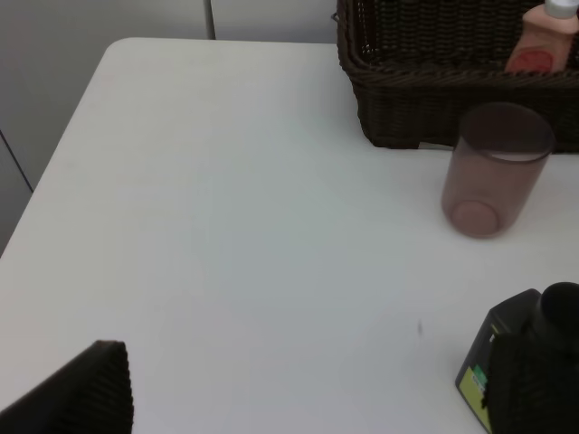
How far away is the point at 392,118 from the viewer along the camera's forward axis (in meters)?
0.497

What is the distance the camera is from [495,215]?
0.430 meters

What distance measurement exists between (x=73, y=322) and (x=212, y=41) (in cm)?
38.0

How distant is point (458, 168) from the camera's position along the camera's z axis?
1.387ft

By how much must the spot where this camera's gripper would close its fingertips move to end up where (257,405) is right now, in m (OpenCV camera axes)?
(-0.028, 0.093, 0.244)

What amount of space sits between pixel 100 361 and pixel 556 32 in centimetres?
50.4

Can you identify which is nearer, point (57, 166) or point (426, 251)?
point (426, 251)

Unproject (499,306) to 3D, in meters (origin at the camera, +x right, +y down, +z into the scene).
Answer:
(0.115, 0.048, 0.310)

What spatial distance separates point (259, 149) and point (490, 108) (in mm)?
217

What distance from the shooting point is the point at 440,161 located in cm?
52.1

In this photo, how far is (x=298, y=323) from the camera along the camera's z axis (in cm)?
40.7

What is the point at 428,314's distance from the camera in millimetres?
412

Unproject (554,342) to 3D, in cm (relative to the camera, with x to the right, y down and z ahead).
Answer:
(12.1, 5.7, 25.8)

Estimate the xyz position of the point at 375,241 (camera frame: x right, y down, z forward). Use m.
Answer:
(0.068, 0.018, 0.458)

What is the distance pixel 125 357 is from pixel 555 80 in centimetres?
42.8

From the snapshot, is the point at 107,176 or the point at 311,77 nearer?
the point at 107,176

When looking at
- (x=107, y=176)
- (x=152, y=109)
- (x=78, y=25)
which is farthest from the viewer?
(x=78, y=25)

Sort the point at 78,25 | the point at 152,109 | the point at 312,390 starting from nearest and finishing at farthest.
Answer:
the point at 312,390 → the point at 152,109 → the point at 78,25

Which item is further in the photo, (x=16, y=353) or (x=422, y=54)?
(x=422, y=54)

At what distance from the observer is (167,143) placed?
53.5 centimetres

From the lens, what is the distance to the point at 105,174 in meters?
0.507

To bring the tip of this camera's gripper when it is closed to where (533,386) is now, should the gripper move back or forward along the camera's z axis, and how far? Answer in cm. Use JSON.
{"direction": "back", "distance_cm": 2.3}

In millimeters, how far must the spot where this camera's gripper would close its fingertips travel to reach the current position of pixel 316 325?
287

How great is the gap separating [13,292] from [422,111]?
36.8cm

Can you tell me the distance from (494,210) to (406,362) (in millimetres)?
137

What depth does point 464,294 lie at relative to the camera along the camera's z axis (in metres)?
0.424

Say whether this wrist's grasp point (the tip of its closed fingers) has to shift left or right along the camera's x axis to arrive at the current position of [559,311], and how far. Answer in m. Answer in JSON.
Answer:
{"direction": "right", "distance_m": 0.121}
